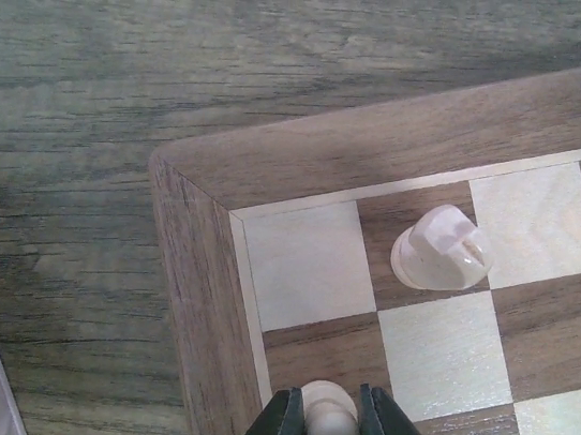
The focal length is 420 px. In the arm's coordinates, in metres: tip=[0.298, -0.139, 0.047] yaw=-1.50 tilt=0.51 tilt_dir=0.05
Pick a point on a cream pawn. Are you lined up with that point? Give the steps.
Cream pawn: at (331, 432)
Going straight down, the gripper lands at: (331, 413)
Gap right in the picture ≈ 0.000 m
Gap up in the picture ≈ -0.001 m
Picture right, in the arm's axes = (cos(yaw), sin(yaw)) = (cos(-1.50), sin(-1.50)) = (0.071, -0.997)
Picture up, in the arm's axes = (-sin(yaw), cos(yaw)) = (0.997, 0.071)
Move = gap right * picture right + gap up * picture up = 0.000 * (0.071, -0.997) + (-0.001) * (0.997, 0.071) = (-0.001, 0.000) m
Target = tip + move = (0.298, -0.139) + (-0.001, 0.000) = (0.297, -0.139) m
Length of the move = sqrt((-0.001)^2 + 0.000^2) = 0.001 m
Lined up (within 0.02 m)? 0.001 < 0.02, so yes
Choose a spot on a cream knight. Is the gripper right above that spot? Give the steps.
Cream knight: at (441, 248)
Going straight down, the gripper lands at: (331, 413)
Gap right in the picture ≈ 0.020 m
Gap up in the picture ≈ 0.036 m
Picture right, in the arm's axes = (cos(yaw), sin(yaw)) = (cos(-1.50), sin(-1.50)) = (0.071, -0.997)
Picture up, in the arm's axes = (-sin(yaw), cos(yaw)) = (0.997, 0.071)
Move = gap right * picture right + gap up * picture up = 0.020 * (0.071, -0.997) + 0.036 * (0.997, 0.071) = (0.037, -0.017) m
Target = tip + move = (0.298, -0.139) + (0.037, -0.017) = (0.335, -0.156) m
Length of the move = sqrt(0.037^2 + (-0.017)^2) = 0.041 m
Lined up (within 0.02 m)? 0.041 >= 0.02, so no
